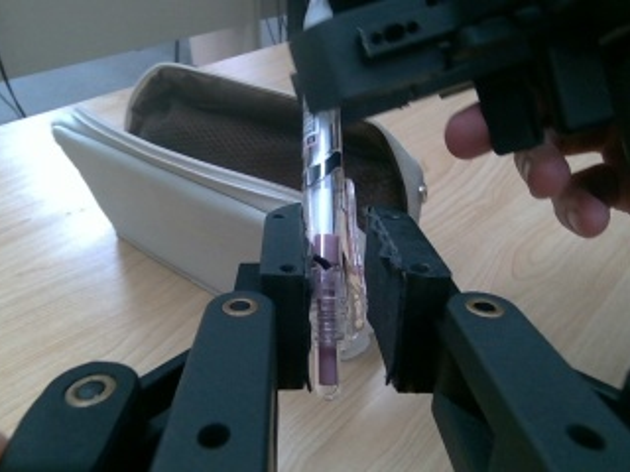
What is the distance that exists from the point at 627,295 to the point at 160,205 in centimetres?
29.3

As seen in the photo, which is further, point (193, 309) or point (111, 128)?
point (193, 309)

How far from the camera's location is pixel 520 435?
4.9 cm

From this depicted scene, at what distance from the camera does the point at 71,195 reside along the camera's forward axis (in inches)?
13.38

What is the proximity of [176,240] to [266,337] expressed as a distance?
0.192 metres

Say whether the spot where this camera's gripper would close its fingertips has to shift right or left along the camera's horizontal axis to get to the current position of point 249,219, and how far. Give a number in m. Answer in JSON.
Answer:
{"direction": "left", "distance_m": 0.033}

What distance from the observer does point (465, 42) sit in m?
0.113

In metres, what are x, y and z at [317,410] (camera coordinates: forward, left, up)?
(0.215, -0.001, -0.088)

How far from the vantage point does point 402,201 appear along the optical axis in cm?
22.0

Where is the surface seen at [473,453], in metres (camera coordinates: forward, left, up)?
(0.064, -0.023, -0.032)

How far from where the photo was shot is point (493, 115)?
156 mm

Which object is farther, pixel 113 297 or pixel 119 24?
pixel 119 24

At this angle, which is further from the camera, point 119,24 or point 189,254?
point 119,24

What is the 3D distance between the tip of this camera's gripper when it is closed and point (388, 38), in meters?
0.064

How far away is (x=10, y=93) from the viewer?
1.316m

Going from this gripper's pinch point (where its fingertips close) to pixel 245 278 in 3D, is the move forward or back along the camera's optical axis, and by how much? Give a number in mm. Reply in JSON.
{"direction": "back", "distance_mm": 27}

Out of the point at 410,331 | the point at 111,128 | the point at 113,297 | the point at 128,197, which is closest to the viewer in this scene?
the point at 410,331

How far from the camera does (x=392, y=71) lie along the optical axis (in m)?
0.118

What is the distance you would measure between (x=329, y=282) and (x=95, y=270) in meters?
0.239

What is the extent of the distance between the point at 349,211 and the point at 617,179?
0.467 feet

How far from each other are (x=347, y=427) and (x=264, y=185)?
0.125 m

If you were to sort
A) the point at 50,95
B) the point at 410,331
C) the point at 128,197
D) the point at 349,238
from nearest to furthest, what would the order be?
the point at 410,331 → the point at 349,238 → the point at 128,197 → the point at 50,95

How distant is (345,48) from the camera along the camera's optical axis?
117mm

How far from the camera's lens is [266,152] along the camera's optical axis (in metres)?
0.253

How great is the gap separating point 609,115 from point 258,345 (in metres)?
0.124

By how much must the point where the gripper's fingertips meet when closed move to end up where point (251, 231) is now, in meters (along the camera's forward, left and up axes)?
(0.074, 0.033, 0.009)

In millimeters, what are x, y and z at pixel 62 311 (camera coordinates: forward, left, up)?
(252, 155, -47)
